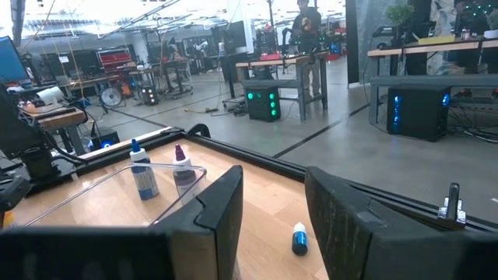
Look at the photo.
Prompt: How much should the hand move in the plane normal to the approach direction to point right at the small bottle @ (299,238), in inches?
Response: To line the gripper up with the small bottle @ (299,238) in its own frame, it should move 2.1 in to the right and 6.6 in down.

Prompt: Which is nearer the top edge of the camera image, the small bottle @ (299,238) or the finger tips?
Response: The finger tips are nearer the top of the camera image than the small bottle @ (299,238).

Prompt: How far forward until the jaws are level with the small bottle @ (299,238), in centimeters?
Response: Roughly 14.9 cm.

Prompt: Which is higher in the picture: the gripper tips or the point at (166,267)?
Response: The gripper tips are higher in the picture.

